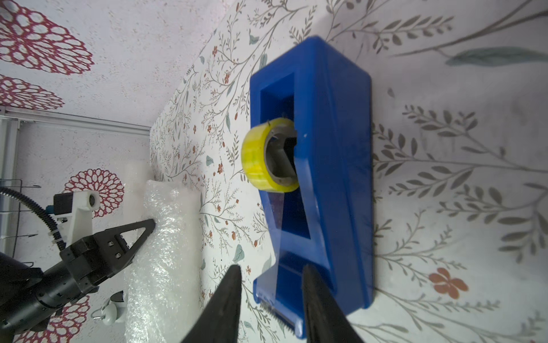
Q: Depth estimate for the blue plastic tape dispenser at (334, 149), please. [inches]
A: 4.1 in
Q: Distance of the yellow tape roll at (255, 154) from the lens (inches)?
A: 4.2 in
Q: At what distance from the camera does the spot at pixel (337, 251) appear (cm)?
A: 10.7 cm
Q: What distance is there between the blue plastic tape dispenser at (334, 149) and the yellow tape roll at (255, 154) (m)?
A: 0.044 m
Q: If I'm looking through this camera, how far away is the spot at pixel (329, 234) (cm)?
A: 10.3 cm
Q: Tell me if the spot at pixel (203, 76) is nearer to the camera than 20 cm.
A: no
